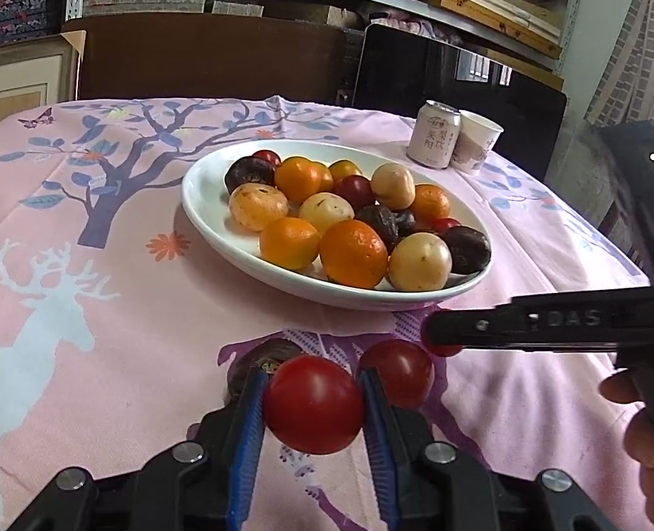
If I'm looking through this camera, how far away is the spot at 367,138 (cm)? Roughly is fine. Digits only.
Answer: 58
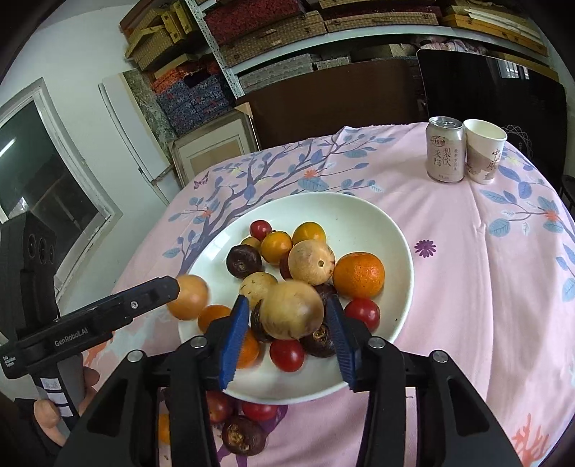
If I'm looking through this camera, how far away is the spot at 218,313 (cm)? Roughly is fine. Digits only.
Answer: 20
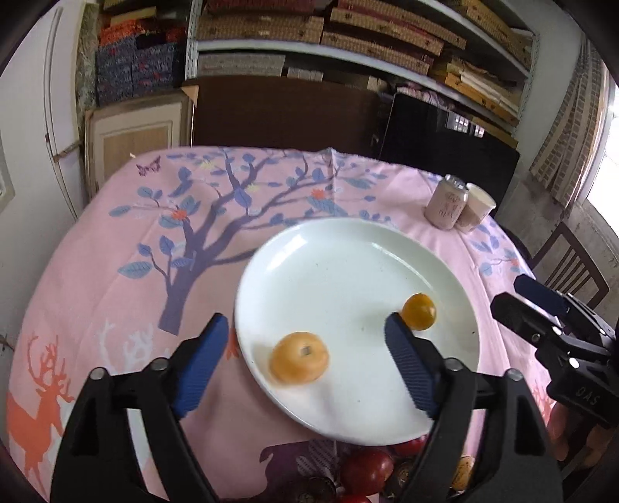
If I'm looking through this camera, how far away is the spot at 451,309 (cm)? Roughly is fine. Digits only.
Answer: 24
